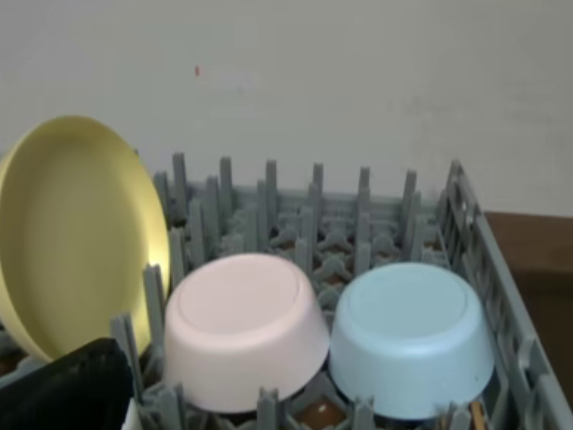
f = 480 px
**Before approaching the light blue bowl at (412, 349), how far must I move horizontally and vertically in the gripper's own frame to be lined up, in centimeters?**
3.5 cm to the right; 13.7 cm down.

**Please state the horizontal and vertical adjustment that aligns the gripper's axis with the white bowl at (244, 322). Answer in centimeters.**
6.9 cm to the left; 13.1 cm down.

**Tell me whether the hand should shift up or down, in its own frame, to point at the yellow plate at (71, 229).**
Down.

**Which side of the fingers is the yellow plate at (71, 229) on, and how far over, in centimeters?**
20.5 cm to the left.

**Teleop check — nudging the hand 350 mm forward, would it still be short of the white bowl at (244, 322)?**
No.

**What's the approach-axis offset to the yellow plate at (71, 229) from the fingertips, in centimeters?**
Approx. 22.7 cm.

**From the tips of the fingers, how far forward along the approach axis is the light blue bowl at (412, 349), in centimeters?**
Approx. 14.7 cm.

